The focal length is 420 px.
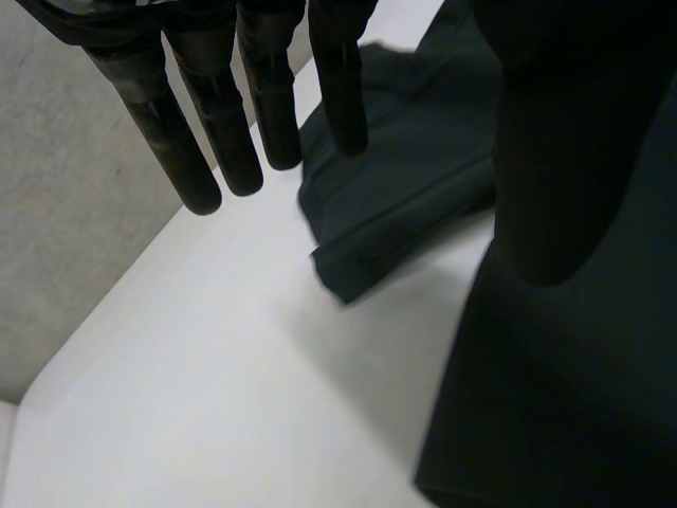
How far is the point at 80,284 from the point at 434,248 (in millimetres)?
568

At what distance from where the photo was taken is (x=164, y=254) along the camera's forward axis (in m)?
0.573

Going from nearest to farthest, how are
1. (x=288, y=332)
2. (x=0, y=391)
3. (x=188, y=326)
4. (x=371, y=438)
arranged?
1. (x=371, y=438)
2. (x=288, y=332)
3. (x=188, y=326)
4. (x=0, y=391)

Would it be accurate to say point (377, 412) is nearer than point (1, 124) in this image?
Yes

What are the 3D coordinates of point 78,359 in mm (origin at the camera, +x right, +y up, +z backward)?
(-343, -134, -542)

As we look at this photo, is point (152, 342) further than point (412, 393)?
Yes

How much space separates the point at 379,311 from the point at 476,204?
3.46 inches

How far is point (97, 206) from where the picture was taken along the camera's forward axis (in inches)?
23.48

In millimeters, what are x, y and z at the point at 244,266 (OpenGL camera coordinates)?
(-92, -8, -404)

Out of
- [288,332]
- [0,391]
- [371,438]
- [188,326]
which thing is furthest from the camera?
[0,391]

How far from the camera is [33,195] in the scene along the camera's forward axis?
553mm

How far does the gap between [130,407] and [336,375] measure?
9.38 inches

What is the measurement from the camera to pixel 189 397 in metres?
0.326

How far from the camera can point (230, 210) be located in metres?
0.518

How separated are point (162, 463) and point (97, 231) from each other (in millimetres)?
425

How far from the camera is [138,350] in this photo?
1.449 feet

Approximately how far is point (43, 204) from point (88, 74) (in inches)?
7.32

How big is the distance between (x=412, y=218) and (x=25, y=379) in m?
0.648

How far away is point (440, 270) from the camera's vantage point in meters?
0.245

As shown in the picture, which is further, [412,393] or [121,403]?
[121,403]

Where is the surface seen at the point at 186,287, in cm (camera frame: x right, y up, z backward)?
(-17.0, -3.3, -46.1)

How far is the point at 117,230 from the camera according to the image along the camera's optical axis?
0.618 metres

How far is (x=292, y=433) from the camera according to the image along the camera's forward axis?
0.789 feet
